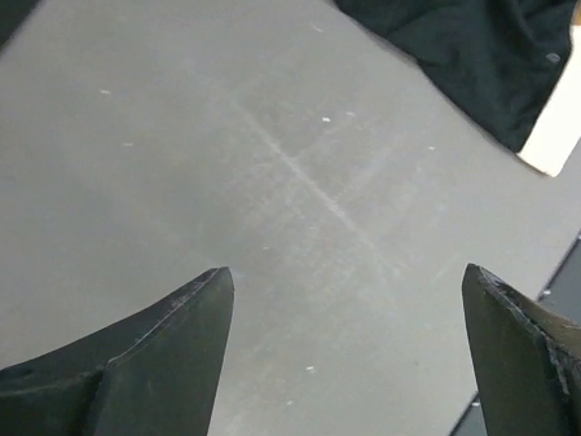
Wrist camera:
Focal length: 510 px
the spot at pixel <463, 10> distance from lens:
321mm
camera-to-spot at pixel <453, 154> distance:
320mm
the spot at pixel <303, 162> depth estimate:
289mm
depth of the spot at pixel <406, 276>:
305mm
depth reading for the spot at pixel <154, 232>:
263mm
the spot at pixel <375, 71>/the spot at pixel <73, 113> closer to camera:
the spot at pixel <73, 113>
